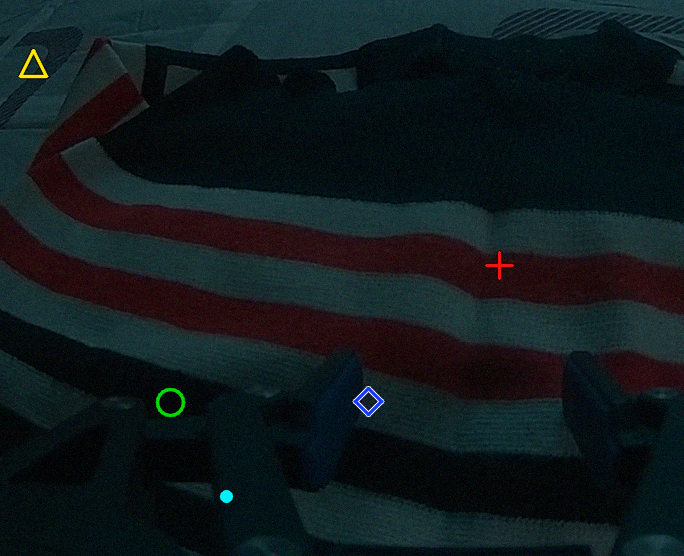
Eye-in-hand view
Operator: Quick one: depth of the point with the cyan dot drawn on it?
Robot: Roughly 7.3 centimeters from the viewpoint.
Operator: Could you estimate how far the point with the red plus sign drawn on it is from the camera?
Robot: It's roughly 19.5 centimeters from the lens.
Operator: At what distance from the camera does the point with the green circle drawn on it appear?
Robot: The depth is 18.3 centimeters.
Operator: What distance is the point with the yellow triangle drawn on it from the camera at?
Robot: 44.7 centimeters.
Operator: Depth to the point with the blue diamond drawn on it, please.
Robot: 17.3 centimeters from the camera.
